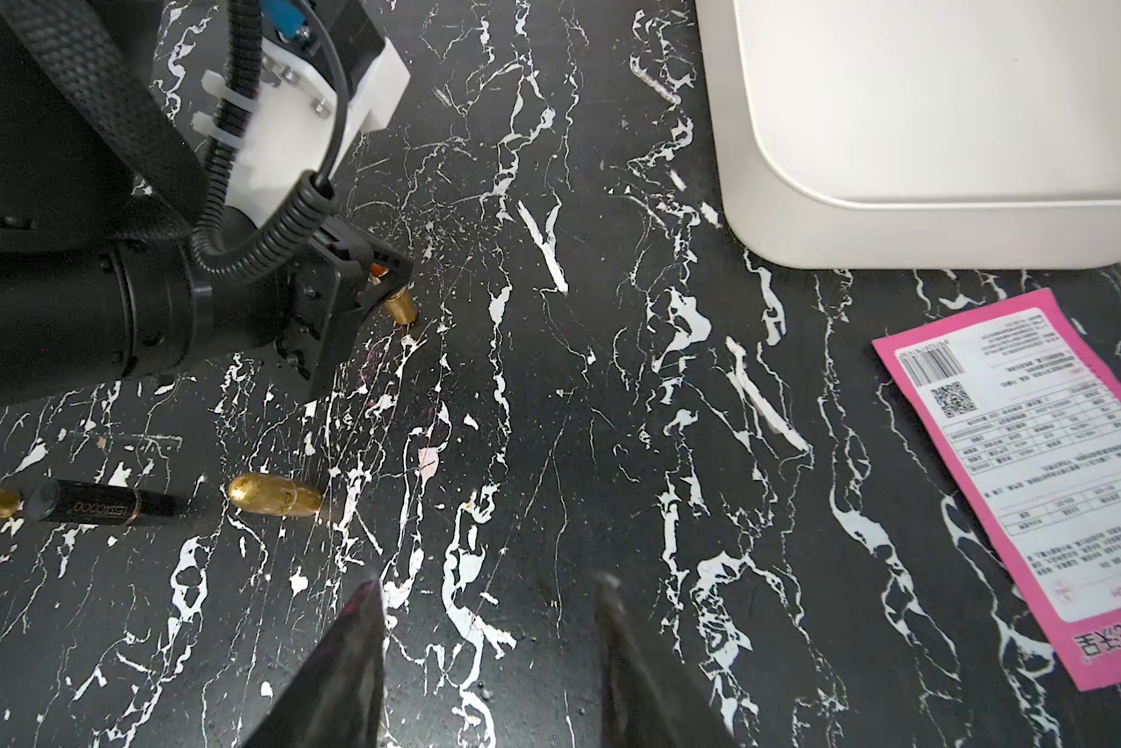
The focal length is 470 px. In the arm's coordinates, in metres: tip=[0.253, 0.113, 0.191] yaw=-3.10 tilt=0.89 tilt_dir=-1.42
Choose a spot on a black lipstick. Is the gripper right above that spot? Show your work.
Black lipstick: pixel (109, 501)
Where the gripper would land: (536, 575)
Error right in the image ≈ -0.231 m
Error up in the image ≈ 0.032 m
Image right, in the arm's axes = (cos(yaw), sin(yaw)) = (cos(-3.10), sin(-3.10)) = (-0.999, -0.042)
Image up, in the arm's axes = (-sin(yaw), cos(yaw)) = (0.042, -0.999)
Move = error right × image right + error up × image up = -0.231 × (-0.999, -0.042) + 0.032 × (0.042, -0.999) = (0.232, -0.022) m
Target = tip + move = (0.253, 0.113) + (0.232, -0.022) = (0.485, 0.091) m
Length of the move = √(0.232² + (-0.022)²) = 0.233 m
Lined up (within 0.02 m)? 0.233 ≥ 0.02, so no
